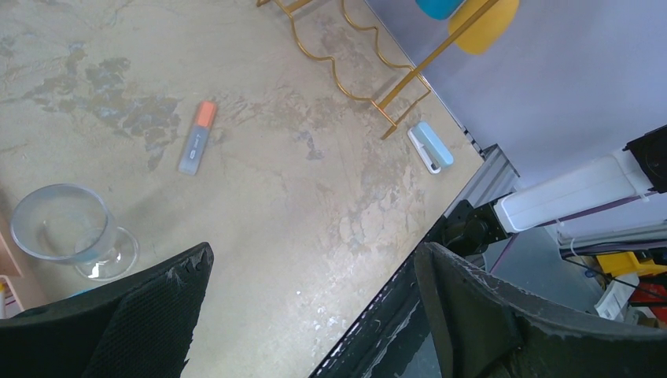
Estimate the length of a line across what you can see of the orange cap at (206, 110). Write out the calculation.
True span ~ 4.1 cm
Edges: (201, 126), (210, 101)
Span in pixels = sqrt((210 - 201)**2 + (126 - 101)**2) = 27 px
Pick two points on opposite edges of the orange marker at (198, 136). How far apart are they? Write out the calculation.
True span ~ 11.5 cm
Edges: (186, 173), (210, 101)
Span in pixels = sqrt((210 - 186)**2 + (173 - 101)**2) = 76 px
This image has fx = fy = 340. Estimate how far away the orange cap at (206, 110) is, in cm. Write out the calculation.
Depth = focal length * true span / span in pixels = 340 * 4.1 / 27 = 51.6 cm
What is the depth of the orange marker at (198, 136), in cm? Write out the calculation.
Depth = focal length * true span / span in pixels = 340 * 11.5 / 76 = 51.4 cm
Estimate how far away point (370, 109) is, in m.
0.668
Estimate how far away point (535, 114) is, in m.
0.700
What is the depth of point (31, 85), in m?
0.424
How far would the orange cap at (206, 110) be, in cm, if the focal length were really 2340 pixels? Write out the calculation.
Depth = focal length * true span / span in pixels = 2340 * 4.1 / 27 = 355.3 cm
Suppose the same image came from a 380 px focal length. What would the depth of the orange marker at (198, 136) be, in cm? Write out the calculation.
Depth = focal length * true span / span in pixels = 380 * 11.5 / 76 = 57.5 cm
